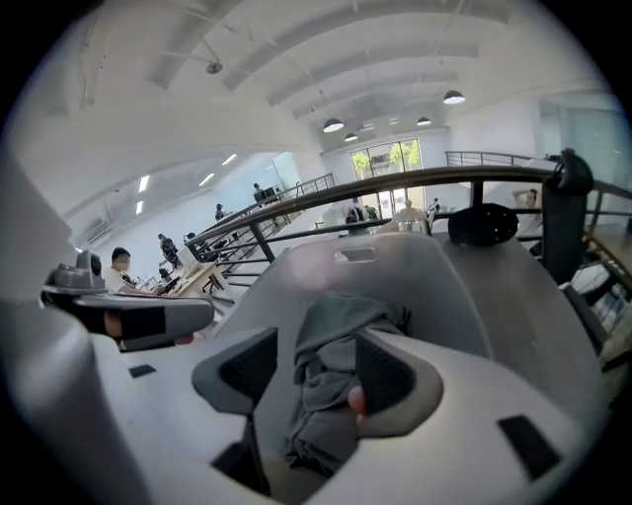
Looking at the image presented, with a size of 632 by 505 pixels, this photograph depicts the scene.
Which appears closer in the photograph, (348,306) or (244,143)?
(348,306)

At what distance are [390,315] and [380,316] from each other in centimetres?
2.4

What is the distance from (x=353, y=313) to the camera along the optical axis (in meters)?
0.269

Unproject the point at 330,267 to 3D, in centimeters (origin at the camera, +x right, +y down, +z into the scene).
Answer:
(2.4, 2.8, 29.3)

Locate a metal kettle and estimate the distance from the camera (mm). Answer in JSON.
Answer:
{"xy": [411, 214], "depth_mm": 392}

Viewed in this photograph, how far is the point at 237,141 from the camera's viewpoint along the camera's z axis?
2.333 meters

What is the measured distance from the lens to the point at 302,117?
4.086 metres

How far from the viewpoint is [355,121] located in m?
4.477

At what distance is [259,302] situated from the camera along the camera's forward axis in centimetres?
55.7

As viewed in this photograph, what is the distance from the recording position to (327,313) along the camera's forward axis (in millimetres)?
285

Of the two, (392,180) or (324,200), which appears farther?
(324,200)

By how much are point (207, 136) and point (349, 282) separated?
3.200 metres

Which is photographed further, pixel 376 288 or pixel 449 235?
pixel 449 235

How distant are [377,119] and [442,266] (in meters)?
6.867

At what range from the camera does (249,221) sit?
104.7cm

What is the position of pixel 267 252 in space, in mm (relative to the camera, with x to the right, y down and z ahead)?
(-419, -14, 1187)

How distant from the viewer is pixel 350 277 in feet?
0.948

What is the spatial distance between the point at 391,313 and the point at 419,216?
0.296m
